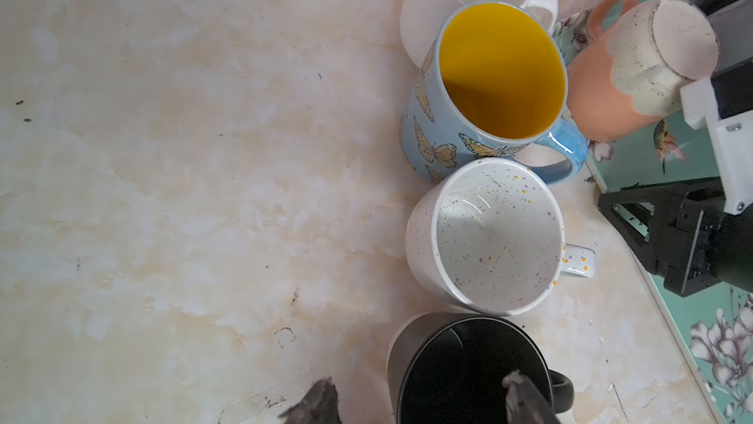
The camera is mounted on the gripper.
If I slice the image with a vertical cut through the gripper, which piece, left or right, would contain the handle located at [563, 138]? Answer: right
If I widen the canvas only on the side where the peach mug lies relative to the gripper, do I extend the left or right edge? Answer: right
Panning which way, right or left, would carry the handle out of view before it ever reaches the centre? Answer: left
